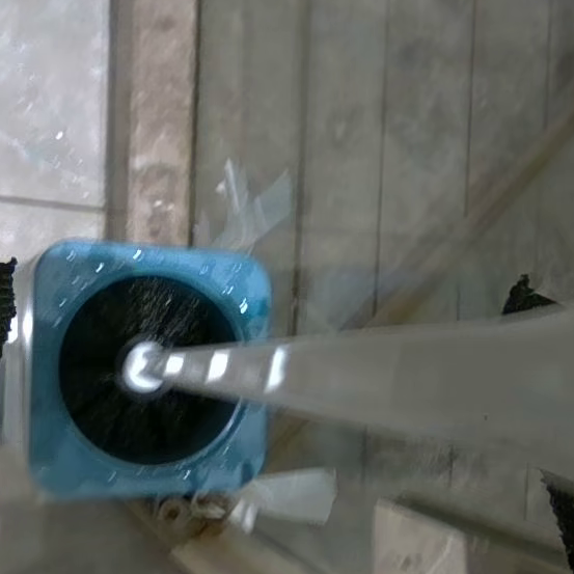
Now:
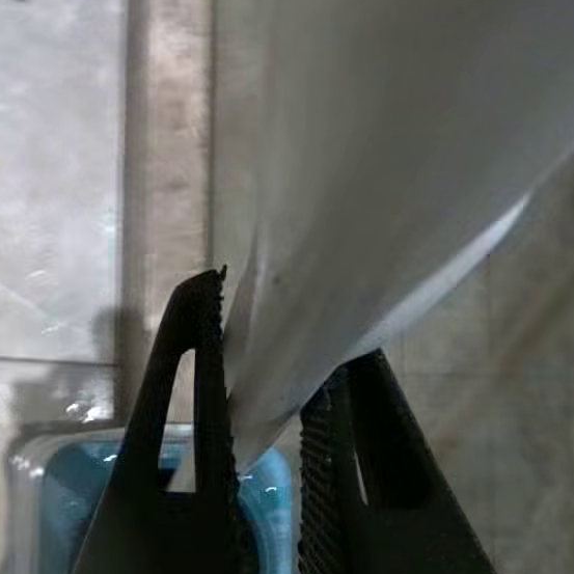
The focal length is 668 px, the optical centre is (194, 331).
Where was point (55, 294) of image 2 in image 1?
[40, 134]
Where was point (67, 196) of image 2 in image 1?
[53, 34]
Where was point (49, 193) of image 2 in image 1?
[34, 29]
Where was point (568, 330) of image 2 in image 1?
[541, 201]
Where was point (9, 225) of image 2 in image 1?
out of view
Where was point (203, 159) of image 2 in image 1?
out of view
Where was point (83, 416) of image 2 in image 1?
hidden
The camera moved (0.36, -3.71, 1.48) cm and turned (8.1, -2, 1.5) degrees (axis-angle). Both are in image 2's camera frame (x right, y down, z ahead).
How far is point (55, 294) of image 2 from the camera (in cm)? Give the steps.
Match in image 1: (40, 134)
Lens distortion: small
With the camera's turn undone = (40, 134) rotated by (-8.1, 2, -1.5) degrees = (65, 238)
Parallax in y = 238 - 294 = -56 px
Pixels from centre = 238 - 331 = -93 px
Depth = (focal length × move down - pixels from centre × move ahead) / parallax = (668 × (-3.71) - (-93) × 1.48) / (-56) = (-2478.28 - (-137.64)) / (-56) = -2340.64 / (-56) = 41.8 cm
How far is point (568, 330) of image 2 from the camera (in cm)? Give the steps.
Match in image 1: (541, 201)
Lens distortion: small
With the camera's turn undone = (541, 201) rotated by (-8.1, 2, -1.5) degrees = (562, 286)
Parallax in y = 286 - 330 = -44 px
Pixels from centre = 286 - 331 = -45 px
Depth = (focal length × move down - pixels from centre × move ahead) / parallax = (668 × (-3.71) - (-45) × 1.48) / (-44) = (-2478.28 - (-66.6)) / (-44) = -2411.68 / (-44) = 54.8 cm
